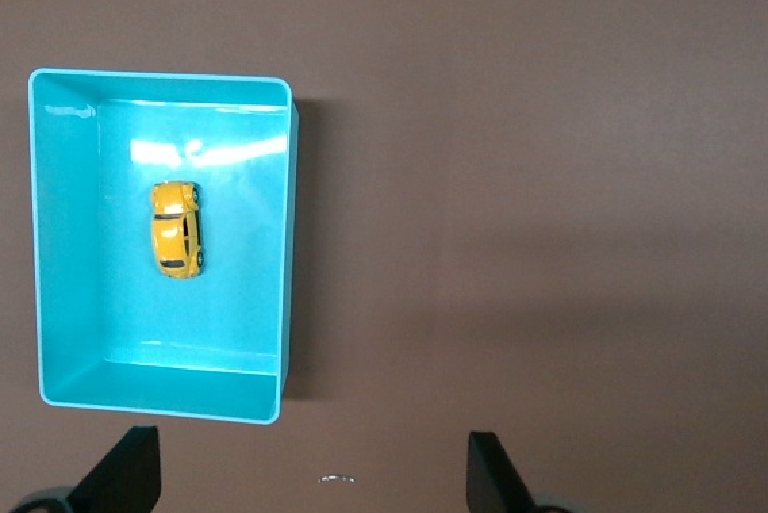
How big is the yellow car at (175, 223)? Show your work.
Physical span ≈ 10.4 cm
Opposite edges: (172, 181), (180, 278)
Span in pixels = √((180 - 172)² + (278 - 181)²) = 97 px
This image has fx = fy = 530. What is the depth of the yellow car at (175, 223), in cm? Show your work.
Depth = focal length · physical span / span in pixels = 530 · 10.4 / 97 = 56.8 cm
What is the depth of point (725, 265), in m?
0.552
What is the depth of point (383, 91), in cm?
54.8
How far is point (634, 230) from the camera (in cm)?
55.3
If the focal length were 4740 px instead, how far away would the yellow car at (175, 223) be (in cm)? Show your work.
Depth = focal length · physical span / span in pixels = 4740 · 10.4 / 97 = 508.2 cm
